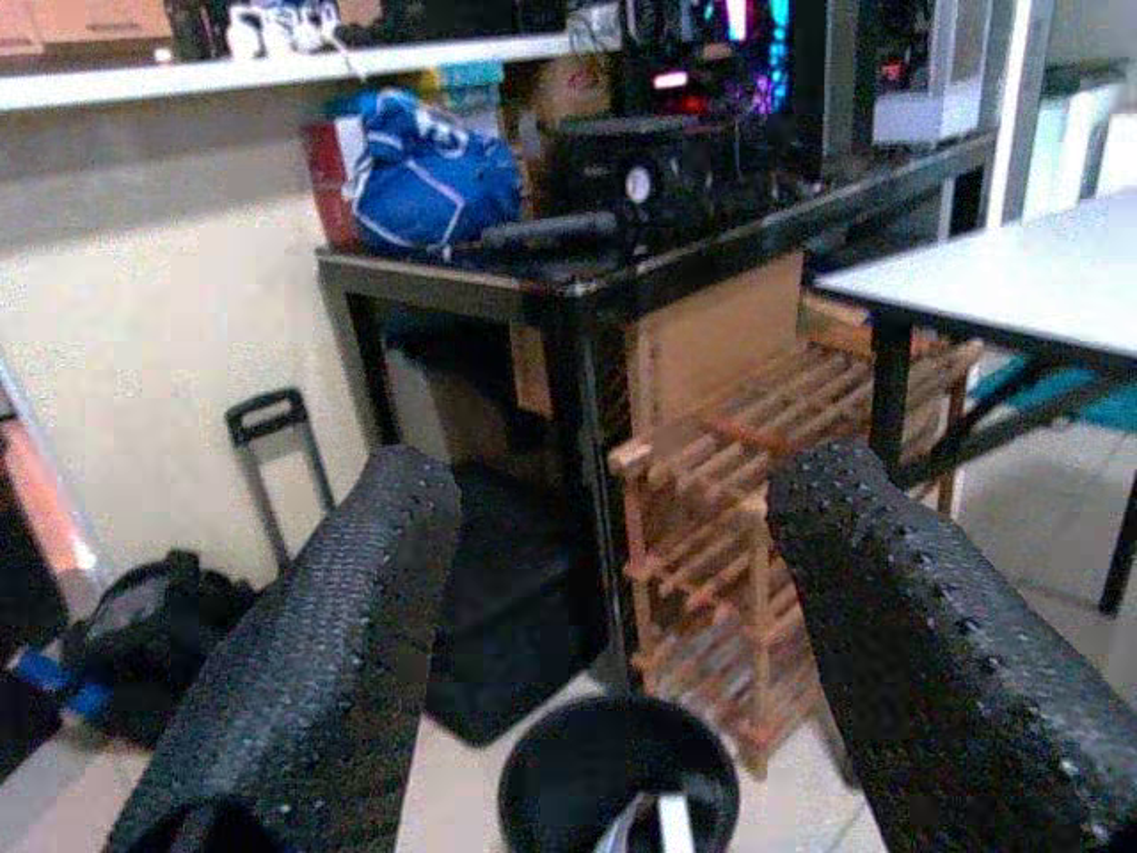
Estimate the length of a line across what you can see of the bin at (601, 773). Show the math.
Actual size ≈ 24.9 cm
Endpoints: (501, 773), (736, 773)
Size in pixels = 736 - 501 = 235 px
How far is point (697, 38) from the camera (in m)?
1.20
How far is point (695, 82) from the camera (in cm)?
120.3
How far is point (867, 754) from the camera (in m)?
0.08
